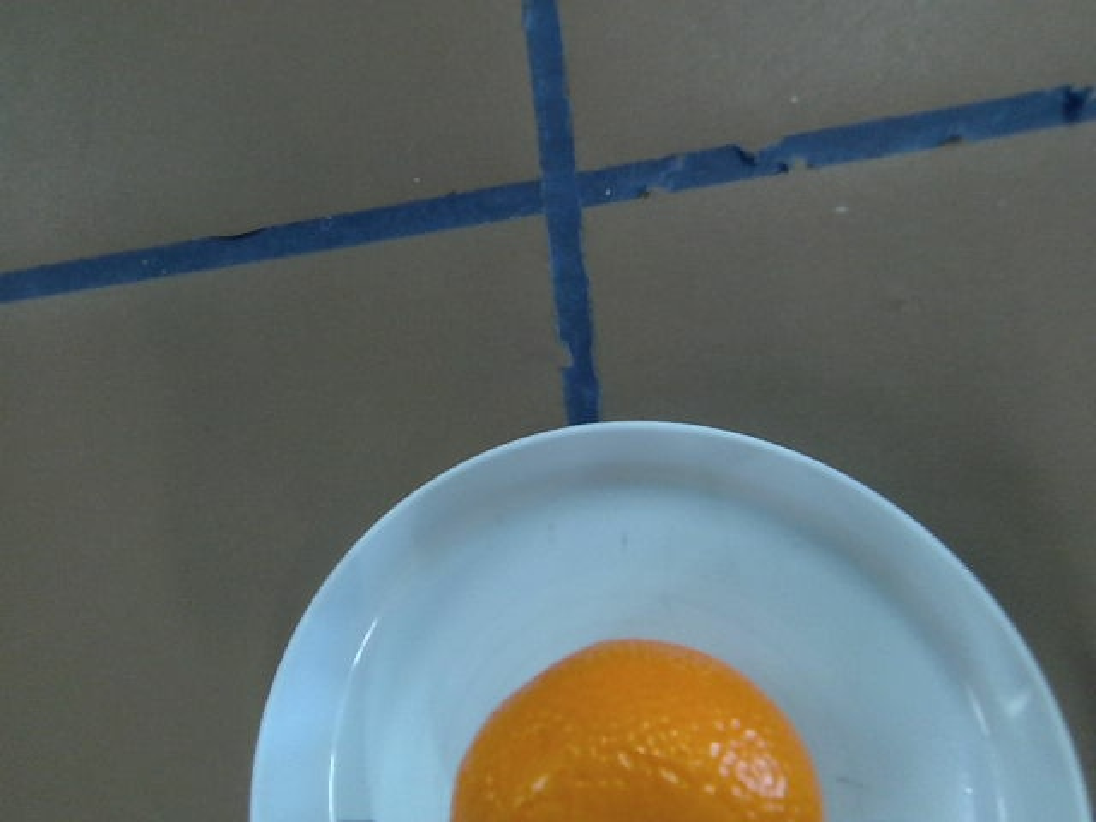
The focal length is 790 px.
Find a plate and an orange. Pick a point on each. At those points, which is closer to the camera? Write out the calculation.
Plate: at (651, 530), depth ≈ 19.9 cm
Orange: at (637, 737), depth ≈ 15.8 cm
Comparison: 15.8 < 19.9
Closer to the camera: orange
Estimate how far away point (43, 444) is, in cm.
24.0
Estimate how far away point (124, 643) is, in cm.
22.9
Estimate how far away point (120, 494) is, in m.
0.233
